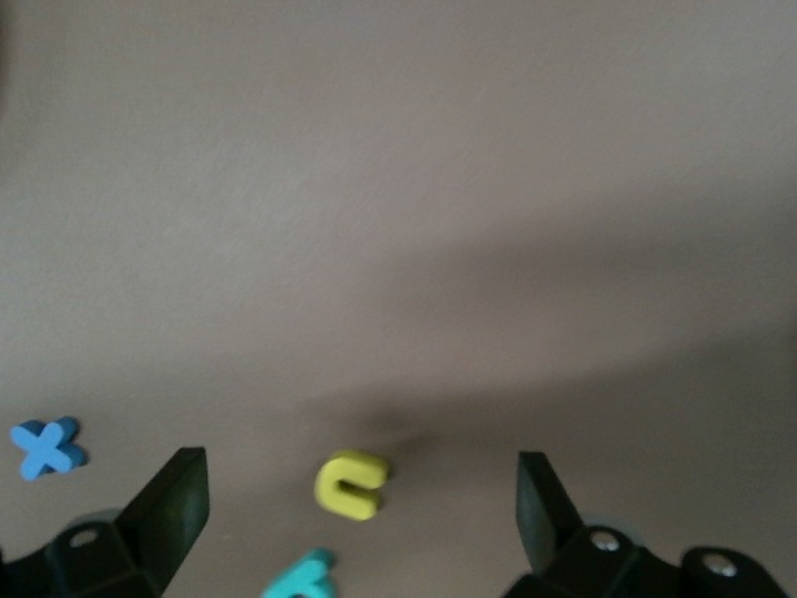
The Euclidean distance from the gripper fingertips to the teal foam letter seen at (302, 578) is 0.086 meters.
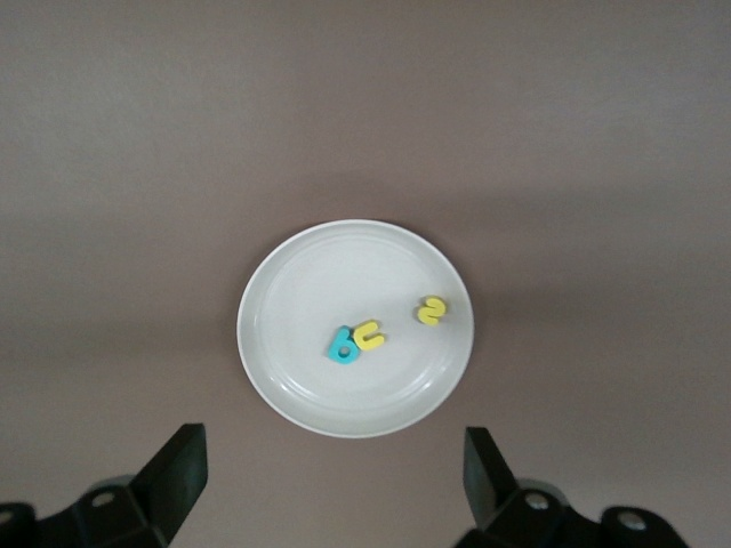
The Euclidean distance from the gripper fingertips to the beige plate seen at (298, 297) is 0.228 meters.
